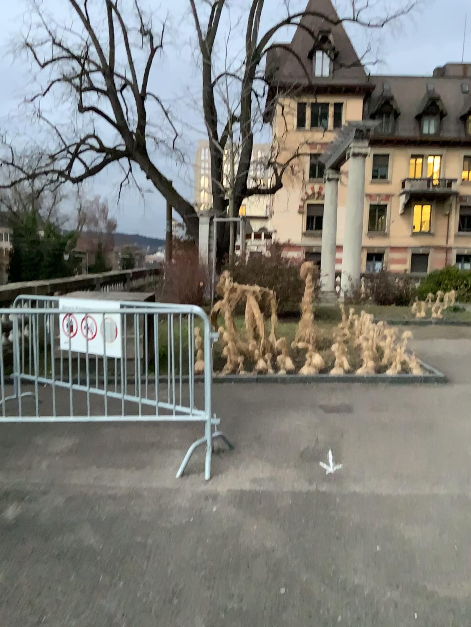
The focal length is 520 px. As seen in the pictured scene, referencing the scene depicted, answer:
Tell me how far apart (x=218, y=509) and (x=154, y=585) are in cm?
75

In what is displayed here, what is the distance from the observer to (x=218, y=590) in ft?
7.52

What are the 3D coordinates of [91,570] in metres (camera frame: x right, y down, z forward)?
(-0.68, 1.25, 2.47)

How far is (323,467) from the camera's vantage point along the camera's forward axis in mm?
3592

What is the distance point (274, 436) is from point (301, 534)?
1541 mm

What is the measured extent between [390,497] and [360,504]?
218mm

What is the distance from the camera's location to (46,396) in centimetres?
440

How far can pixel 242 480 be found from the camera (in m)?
3.44

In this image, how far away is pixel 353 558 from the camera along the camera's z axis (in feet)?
8.27

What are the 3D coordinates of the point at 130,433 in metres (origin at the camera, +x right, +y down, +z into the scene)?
(-0.87, 1.05, 4.32)

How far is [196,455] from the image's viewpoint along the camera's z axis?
378 cm

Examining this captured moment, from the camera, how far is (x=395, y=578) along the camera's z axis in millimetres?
2367

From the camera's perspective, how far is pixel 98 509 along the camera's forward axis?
10.1 ft

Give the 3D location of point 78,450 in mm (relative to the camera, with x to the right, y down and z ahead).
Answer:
(-1185, 1096, 3959)

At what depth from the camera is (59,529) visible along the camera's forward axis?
2.86 meters
